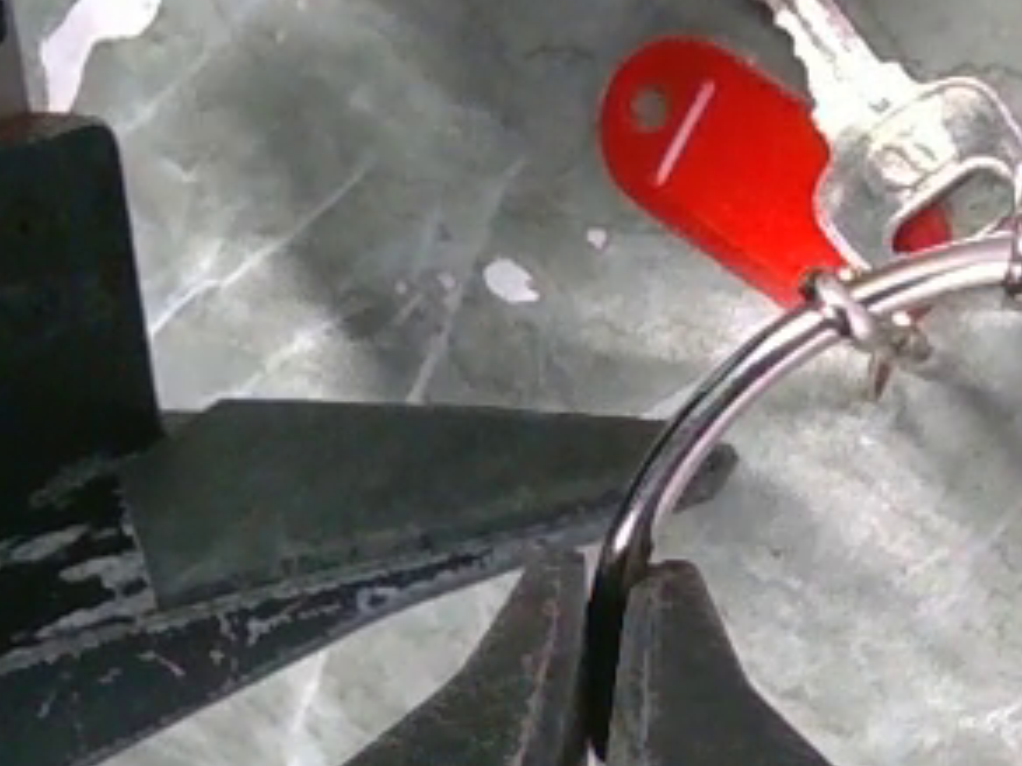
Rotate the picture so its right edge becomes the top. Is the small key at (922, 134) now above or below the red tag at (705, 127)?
above
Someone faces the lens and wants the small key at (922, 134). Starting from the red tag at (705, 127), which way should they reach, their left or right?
left
